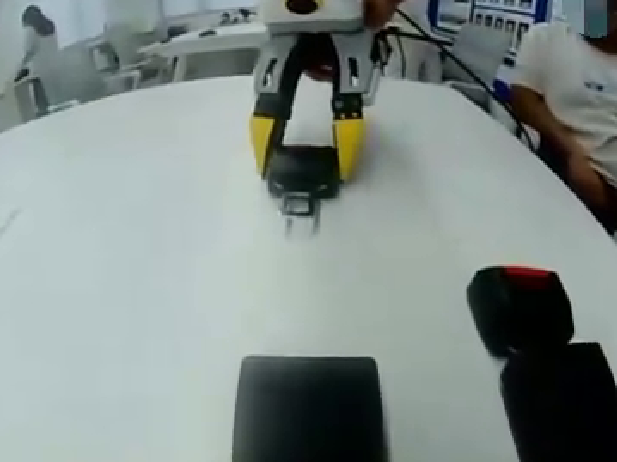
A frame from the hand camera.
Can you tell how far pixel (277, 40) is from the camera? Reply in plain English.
Approximately 29.5cm.
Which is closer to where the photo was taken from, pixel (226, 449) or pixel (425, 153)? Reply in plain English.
Pixel (226, 449) is the nearer one.
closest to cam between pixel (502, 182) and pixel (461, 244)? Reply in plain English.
Pixel (461, 244), by the look of it.
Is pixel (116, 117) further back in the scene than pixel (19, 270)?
Yes.
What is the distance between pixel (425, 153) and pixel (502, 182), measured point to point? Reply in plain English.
9.1cm or so.
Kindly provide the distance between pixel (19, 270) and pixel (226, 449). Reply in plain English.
Close to 22.9cm.
